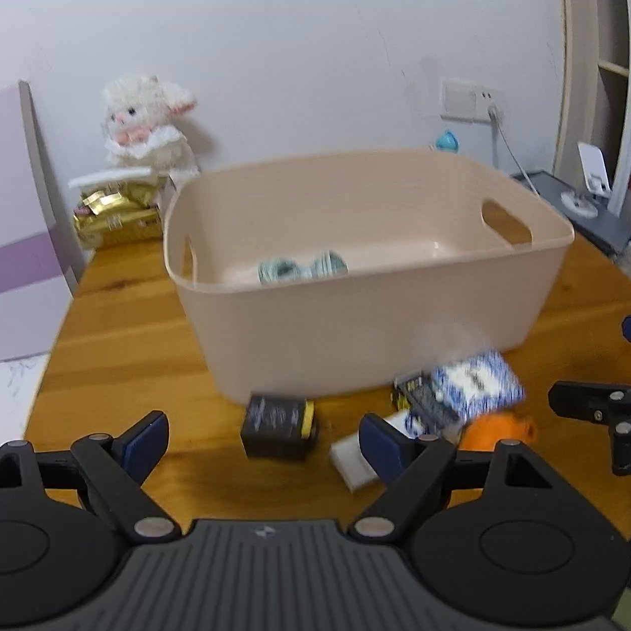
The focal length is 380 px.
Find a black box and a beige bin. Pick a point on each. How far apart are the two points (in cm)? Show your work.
Black box: at (279, 427), depth ≈ 22.1 cm
Beige bin: at (433, 289), depth ≈ 19.4 cm
Difference in the image plane ≈ 11.8 cm
Depth difference = 22.1 − 19.4 = 2.7 cm
Distance = √(difference in the image plane² + depth difference²) = √(11.8² + 2.7²) = 12.1 cm
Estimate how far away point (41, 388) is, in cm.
30.9
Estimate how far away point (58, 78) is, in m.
0.488
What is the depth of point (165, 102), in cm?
49.6
